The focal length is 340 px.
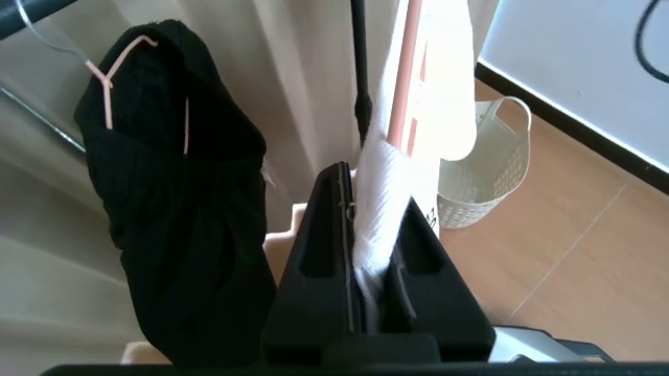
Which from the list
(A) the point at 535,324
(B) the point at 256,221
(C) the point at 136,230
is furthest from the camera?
(A) the point at 535,324

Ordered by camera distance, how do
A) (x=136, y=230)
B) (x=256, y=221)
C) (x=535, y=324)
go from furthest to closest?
1. (x=535, y=324)
2. (x=256, y=221)
3. (x=136, y=230)

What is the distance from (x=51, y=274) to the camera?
72.7 centimetres

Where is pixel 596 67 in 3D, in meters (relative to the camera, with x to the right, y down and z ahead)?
(0.939, -0.429, 1.187)

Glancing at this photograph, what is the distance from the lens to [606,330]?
43.47 inches

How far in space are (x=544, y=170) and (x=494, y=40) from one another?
588 millimetres

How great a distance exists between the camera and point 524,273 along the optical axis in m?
1.229

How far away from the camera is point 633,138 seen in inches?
49.14

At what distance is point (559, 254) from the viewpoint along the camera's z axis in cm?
123.9

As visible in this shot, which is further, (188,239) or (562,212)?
(562,212)

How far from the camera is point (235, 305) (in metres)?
0.361

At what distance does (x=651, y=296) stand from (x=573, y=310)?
258mm

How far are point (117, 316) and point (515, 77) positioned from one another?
1.738m

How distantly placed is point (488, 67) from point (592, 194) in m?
0.694

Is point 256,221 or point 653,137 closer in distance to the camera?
point 256,221

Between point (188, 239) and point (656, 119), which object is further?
point (656, 119)

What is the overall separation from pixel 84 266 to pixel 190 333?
2.105 feet

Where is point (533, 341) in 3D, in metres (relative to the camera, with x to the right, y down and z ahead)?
(0.547, 0.412, 0.906)

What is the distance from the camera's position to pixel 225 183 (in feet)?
1.217

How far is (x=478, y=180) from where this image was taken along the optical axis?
4.544ft

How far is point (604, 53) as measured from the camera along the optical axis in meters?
1.136

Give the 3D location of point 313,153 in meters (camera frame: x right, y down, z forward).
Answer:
(-0.060, -0.120, 1.144)

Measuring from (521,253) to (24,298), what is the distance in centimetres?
146.3
